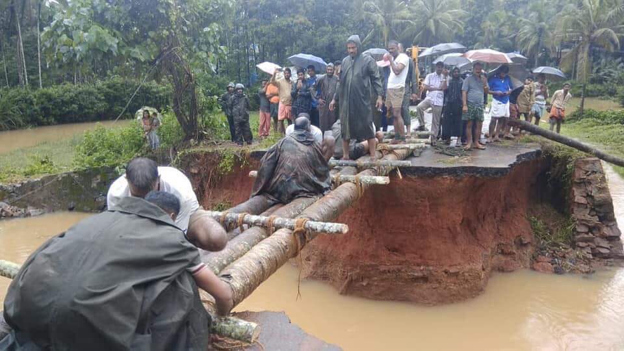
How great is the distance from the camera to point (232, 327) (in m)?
2.34

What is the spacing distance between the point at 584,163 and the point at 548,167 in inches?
33.1

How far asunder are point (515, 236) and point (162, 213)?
6.78 meters

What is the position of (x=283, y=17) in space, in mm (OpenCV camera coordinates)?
(-1529, -8331, 24906)

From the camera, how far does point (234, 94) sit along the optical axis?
9.30 m

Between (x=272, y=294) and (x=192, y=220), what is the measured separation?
4323 mm

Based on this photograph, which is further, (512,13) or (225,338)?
(512,13)

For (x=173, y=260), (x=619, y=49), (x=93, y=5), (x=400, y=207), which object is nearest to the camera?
(x=173, y=260)

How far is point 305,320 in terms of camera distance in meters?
6.39

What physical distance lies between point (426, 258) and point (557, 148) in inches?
137

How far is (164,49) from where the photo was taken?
916 centimetres

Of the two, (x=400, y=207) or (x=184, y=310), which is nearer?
(x=184, y=310)

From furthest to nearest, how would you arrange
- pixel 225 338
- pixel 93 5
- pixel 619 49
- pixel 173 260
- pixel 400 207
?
pixel 619 49
pixel 93 5
pixel 400 207
pixel 225 338
pixel 173 260

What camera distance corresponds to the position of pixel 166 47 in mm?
9156

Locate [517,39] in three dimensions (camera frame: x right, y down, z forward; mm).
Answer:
(13376, -8812, 30641)

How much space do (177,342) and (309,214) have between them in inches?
85.9

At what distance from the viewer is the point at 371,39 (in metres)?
29.1

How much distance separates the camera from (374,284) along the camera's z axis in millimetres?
6852

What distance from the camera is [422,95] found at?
1327 centimetres

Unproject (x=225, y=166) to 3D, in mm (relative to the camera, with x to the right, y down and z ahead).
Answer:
(-1631, -166, 8922)

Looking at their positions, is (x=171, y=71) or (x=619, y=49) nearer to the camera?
(x=171, y=71)

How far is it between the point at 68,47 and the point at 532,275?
331 inches

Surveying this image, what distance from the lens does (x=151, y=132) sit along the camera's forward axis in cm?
1000
